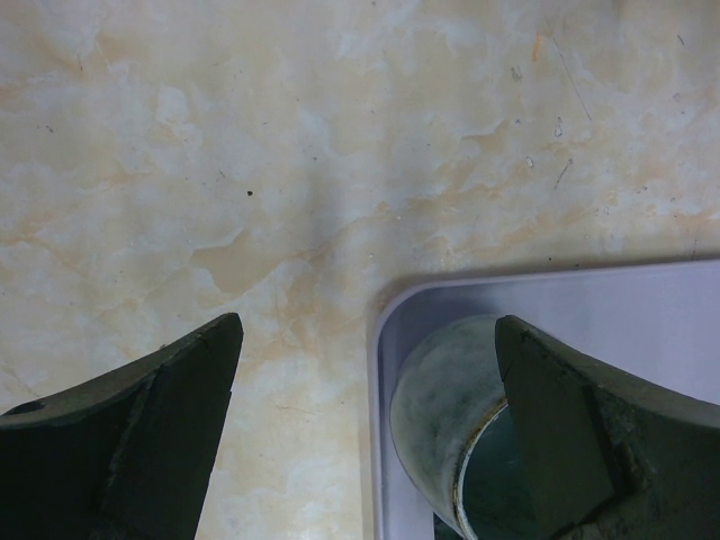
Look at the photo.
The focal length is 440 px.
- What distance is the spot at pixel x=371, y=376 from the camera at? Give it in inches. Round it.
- 9 in or so.
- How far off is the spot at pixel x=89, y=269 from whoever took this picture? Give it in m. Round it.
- Roughly 0.20 m from the viewpoint.
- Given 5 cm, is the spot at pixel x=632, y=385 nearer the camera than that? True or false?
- false
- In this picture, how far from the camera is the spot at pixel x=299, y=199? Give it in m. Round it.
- It's roughly 0.22 m from the lens.
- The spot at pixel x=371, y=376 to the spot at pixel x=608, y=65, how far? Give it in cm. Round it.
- 22 cm
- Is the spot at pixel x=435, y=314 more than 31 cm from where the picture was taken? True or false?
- false
